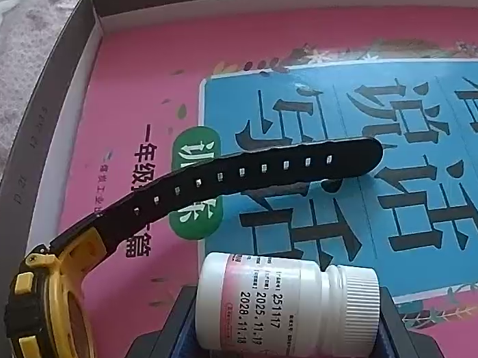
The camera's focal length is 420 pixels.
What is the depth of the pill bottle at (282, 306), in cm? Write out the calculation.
Actual span ≈ 4.5 cm
Edges: (196, 299), (379, 314)
Span in the image = √((379 - 196)² + (314 - 299)²) = 184 px
Distance = focal length · actual span / span in the image = 420 · 4.5 / 184 = 10.3 cm
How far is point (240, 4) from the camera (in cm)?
20.8
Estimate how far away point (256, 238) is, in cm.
14.3
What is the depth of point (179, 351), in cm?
8.8
